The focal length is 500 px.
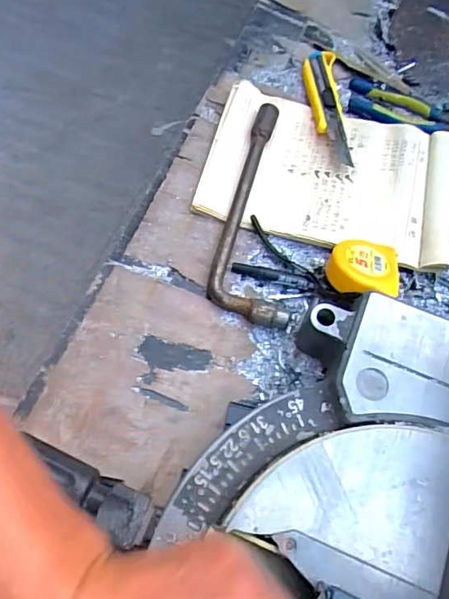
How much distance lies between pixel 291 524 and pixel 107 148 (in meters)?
1.23

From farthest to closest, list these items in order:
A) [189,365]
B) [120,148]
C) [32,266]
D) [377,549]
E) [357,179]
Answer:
[120,148]
[32,266]
[357,179]
[189,365]
[377,549]

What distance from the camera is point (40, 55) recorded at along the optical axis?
4.737ft

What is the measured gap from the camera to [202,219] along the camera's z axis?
529mm

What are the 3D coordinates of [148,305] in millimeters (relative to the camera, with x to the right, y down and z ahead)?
(-75, 6, 492)

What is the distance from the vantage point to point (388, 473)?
373 mm

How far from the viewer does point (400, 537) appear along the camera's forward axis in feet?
1.17

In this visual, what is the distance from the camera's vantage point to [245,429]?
40.3 centimetres

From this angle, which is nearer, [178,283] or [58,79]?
[178,283]

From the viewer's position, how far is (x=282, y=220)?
527 millimetres

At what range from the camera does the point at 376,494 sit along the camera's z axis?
14.44 inches

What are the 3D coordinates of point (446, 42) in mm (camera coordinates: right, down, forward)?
(301, -349, 669)

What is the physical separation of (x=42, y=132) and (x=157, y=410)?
1160 millimetres

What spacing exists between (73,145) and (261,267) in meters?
1.05

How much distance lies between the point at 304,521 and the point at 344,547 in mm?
32

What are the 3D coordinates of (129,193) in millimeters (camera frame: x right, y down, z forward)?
(-253, -284, 1327)

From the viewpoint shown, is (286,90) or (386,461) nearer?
(386,461)

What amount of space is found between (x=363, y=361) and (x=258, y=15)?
481 millimetres

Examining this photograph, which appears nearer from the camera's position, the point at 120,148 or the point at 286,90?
the point at 286,90

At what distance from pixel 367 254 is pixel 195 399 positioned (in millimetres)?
213

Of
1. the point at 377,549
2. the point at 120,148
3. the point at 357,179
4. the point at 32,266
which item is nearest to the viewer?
the point at 377,549

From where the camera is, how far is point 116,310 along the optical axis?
0.49 metres

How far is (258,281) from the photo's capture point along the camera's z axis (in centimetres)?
50.8
